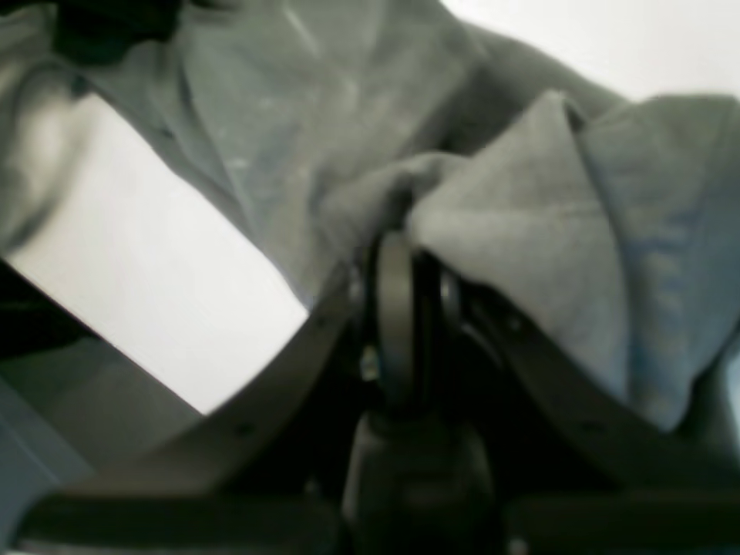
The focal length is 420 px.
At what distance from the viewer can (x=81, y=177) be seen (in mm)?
270

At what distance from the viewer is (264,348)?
0.234 metres

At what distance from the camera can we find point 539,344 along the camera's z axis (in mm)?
79

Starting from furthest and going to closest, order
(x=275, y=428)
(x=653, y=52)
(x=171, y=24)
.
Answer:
(x=171, y=24)
(x=653, y=52)
(x=275, y=428)

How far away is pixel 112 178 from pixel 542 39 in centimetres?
24.2

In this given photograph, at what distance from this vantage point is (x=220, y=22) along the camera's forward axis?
21.2 centimetres

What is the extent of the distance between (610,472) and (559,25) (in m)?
0.174

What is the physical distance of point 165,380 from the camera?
264mm

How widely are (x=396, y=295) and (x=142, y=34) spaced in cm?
23.4

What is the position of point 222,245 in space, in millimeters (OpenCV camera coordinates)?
(-78, -17, 237)

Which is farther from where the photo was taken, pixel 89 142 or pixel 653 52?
pixel 89 142

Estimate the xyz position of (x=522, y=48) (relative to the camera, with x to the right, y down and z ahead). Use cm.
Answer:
(6.1, -9.1, 16.3)

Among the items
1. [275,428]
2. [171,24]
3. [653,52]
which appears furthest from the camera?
[171,24]

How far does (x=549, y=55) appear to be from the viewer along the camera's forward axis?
0.534ft

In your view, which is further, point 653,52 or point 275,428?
point 653,52

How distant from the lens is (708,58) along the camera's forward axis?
142mm

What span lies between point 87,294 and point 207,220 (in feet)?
0.346

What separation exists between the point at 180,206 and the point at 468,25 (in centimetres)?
17.5

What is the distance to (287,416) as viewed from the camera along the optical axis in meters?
0.063

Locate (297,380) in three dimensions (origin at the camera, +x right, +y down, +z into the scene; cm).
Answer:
(-1.2, 1.7, 7.1)

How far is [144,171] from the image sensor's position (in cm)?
25.1

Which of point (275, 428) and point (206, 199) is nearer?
point (275, 428)

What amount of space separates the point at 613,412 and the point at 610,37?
15.8 cm
